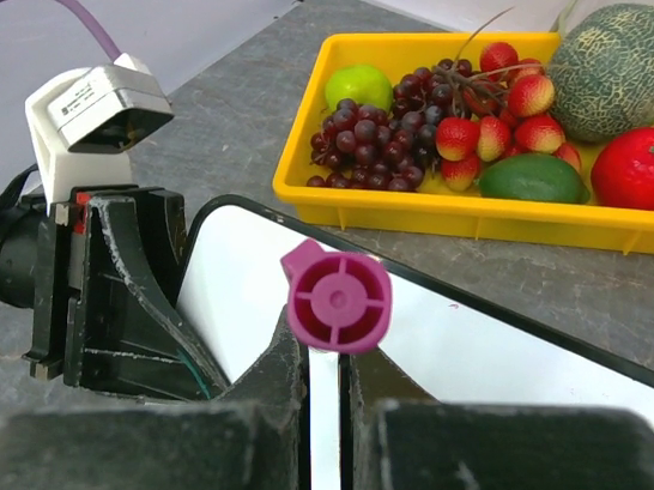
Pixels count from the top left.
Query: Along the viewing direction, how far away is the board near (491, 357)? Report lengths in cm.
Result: That's 18.9 cm.
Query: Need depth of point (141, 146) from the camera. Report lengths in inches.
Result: It's 23.0 in away.
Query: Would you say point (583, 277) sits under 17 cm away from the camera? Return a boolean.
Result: false
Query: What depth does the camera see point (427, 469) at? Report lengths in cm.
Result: Roughly 3.7 cm from the viewpoint.
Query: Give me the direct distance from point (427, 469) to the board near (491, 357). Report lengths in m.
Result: It's about 0.166 m.
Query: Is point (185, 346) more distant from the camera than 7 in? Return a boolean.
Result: true
